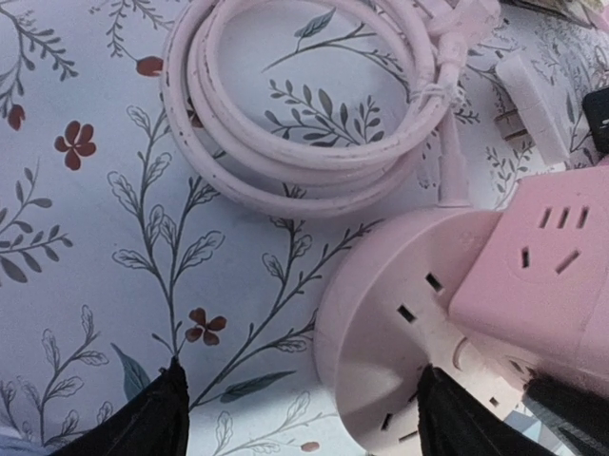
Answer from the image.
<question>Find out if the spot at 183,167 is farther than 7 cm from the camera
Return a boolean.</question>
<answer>True</answer>
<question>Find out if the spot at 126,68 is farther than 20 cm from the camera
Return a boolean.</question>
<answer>False</answer>
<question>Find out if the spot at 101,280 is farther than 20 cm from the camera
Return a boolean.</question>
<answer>False</answer>
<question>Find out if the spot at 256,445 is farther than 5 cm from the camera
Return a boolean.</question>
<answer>True</answer>
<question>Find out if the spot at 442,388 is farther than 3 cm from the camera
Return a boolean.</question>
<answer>True</answer>
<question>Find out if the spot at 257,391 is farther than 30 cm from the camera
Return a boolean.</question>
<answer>False</answer>
